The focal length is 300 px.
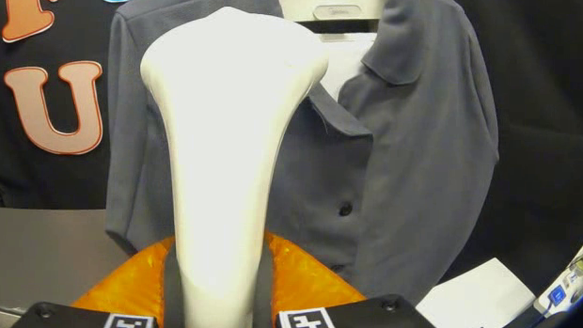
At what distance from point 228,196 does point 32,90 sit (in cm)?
93.6

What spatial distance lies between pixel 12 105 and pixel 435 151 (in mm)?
1071

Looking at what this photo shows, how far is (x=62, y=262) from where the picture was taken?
0.345 meters

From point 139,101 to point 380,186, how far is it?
23.8 centimetres

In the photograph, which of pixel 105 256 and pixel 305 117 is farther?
pixel 105 256

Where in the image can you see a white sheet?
[476,298]

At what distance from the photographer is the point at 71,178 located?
2.665ft

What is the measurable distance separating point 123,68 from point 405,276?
16.61 inches

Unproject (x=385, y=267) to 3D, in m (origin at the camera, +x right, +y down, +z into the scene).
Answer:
(0.121, 0.150, 0.341)

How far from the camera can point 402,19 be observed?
23.5cm

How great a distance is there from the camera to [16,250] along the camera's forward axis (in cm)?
32.8

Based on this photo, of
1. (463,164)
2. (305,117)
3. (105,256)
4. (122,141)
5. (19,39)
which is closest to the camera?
(122,141)

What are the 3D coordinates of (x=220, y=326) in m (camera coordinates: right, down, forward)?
(-0.023, 0.080, 0.107)

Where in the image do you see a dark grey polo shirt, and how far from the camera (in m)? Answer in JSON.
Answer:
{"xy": [406, 135], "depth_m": 0.289}

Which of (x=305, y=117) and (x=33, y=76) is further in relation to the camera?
(x=33, y=76)

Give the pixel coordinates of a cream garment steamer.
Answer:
[223,135]

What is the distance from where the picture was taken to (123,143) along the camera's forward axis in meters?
0.200

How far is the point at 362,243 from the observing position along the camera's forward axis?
31.7cm

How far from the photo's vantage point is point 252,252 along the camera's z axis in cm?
11.4

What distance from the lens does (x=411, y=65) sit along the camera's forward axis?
10.27 inches

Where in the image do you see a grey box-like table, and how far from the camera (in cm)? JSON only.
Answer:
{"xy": [2, 257], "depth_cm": 30.1}
